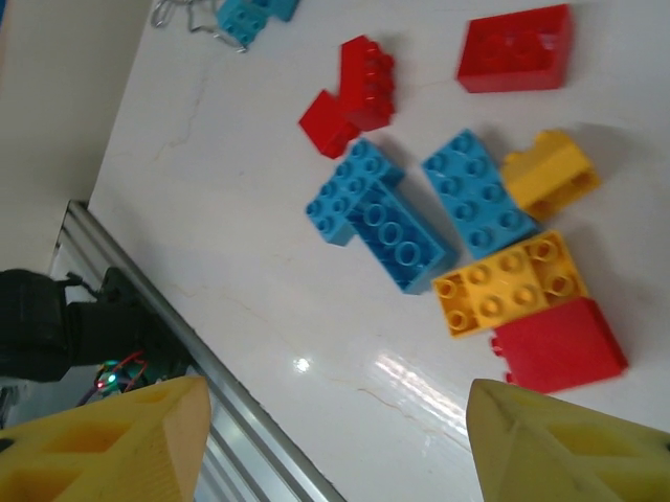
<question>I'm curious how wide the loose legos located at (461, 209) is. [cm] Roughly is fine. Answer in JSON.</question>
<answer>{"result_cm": 3}</answer>
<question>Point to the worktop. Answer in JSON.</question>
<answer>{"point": [210, 209]}</answer>
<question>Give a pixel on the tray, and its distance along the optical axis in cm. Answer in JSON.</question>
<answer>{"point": null, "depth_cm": null}</answer>
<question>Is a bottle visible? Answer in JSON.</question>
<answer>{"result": false}</answer>
